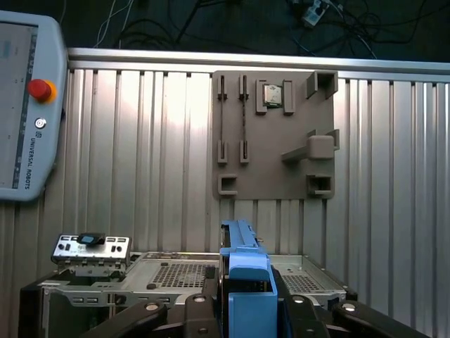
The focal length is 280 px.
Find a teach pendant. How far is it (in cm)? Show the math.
Pixel: (20, 106)
Edge pixels: (33, 14), (33, 198)
Apparent size = 198 − 14 = 184 px
True size ≈ 29.1 cm
Depth = focal length × true size / apparent size = 280 × 29.1 / 184 = 44.3 cm
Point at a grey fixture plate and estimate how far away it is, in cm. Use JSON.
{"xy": [274, 133], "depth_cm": 46.9}
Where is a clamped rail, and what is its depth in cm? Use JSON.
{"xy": [244, 278], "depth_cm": 11.4}
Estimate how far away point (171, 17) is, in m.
1.309
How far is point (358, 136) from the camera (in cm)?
48.5
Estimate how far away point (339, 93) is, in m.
0.485
